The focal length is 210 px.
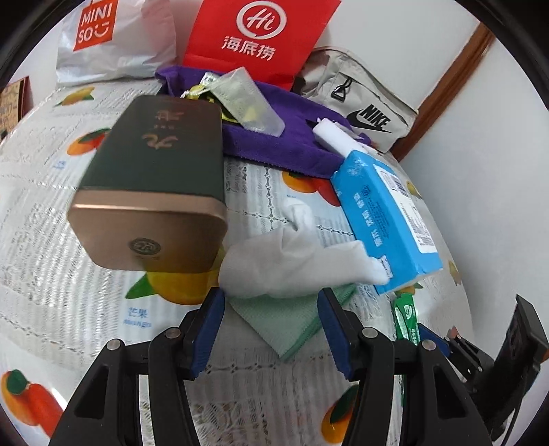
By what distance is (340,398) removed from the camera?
11.8 cm

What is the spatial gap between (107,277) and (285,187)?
0.180 meters

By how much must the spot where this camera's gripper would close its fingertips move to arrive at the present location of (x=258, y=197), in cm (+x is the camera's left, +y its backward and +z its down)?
(1.2, -6.2, -7.2)

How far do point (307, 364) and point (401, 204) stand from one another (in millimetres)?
177

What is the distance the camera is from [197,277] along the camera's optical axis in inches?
5.08

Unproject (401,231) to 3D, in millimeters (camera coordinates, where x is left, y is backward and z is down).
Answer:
(-119, -165, -6)

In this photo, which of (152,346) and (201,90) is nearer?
(152,346)

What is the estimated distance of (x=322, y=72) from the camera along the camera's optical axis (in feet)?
1.107

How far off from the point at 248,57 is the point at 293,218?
1.091ft

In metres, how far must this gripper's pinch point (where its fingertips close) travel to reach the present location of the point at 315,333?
0.048

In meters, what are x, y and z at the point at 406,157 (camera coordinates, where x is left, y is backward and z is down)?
(-0.503, -0.624, -0.298)

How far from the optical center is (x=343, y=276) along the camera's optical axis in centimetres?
13.3

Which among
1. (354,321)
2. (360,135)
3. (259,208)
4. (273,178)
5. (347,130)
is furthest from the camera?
(360,135)

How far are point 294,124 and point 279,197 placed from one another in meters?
0.187

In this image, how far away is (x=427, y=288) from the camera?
0.240m

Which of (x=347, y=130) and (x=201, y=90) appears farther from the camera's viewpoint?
(x=347, y=130)

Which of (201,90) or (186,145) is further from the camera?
(201,90)

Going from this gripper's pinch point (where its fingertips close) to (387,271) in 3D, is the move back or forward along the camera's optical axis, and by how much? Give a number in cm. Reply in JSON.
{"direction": "forward", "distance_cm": 4.7}

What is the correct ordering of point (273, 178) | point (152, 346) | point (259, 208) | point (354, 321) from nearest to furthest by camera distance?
point (152, 346), point (354, 321), point (259, 208), point (273, 178)

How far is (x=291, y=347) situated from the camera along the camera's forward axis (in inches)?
4.82

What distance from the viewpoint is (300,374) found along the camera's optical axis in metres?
0.120

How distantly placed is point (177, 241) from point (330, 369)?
13.4 cm

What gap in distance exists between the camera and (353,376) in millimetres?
61

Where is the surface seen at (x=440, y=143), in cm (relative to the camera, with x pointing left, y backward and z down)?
(-57.3, -48.3, -32.1)

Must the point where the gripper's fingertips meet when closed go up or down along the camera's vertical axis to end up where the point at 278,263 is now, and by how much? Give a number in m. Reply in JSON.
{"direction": "up", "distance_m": 0.020}

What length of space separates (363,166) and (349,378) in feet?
0.667

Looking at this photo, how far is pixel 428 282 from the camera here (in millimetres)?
252
